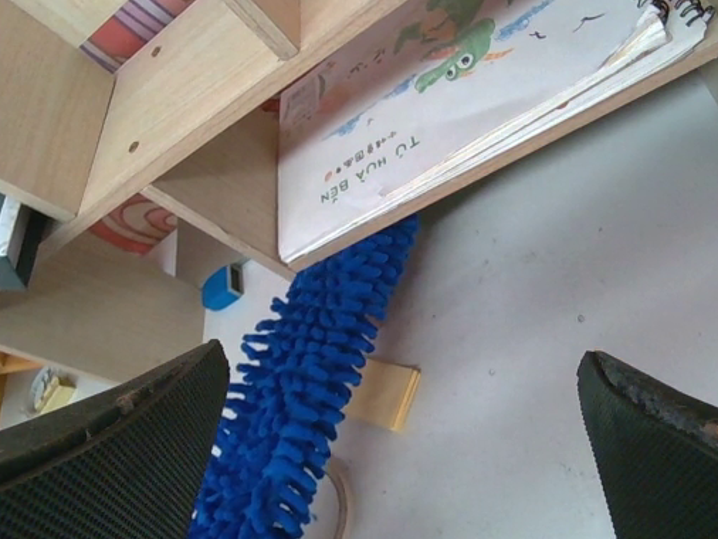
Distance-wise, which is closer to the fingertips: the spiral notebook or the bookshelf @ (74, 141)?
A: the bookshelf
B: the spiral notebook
B
